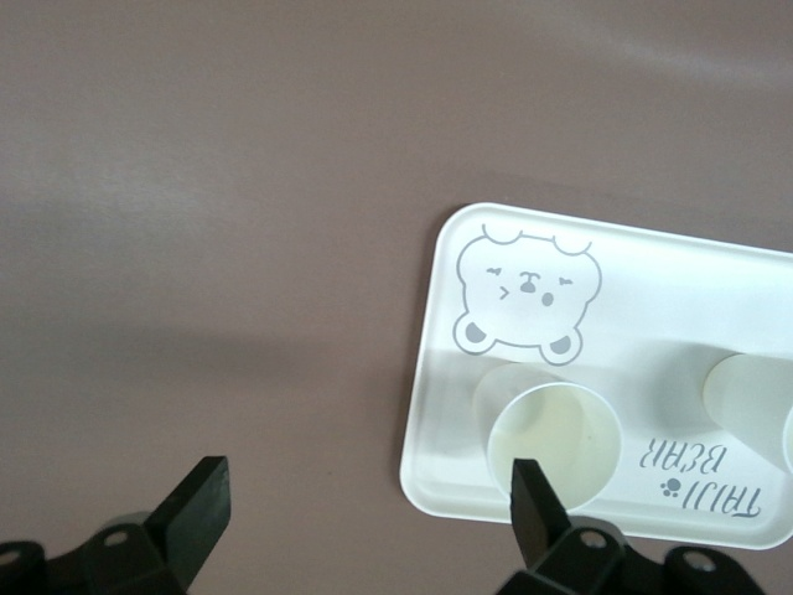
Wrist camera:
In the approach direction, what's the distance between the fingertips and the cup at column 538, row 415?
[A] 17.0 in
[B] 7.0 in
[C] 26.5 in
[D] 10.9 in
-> B
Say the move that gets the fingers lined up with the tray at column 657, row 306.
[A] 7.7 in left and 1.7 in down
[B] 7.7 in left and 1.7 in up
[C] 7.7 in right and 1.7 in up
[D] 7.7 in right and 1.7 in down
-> C
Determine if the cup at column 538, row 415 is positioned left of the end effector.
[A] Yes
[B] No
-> B
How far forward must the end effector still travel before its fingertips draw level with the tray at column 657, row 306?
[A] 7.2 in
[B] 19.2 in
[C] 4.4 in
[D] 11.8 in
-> A
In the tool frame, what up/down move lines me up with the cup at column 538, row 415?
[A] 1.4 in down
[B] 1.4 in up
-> A
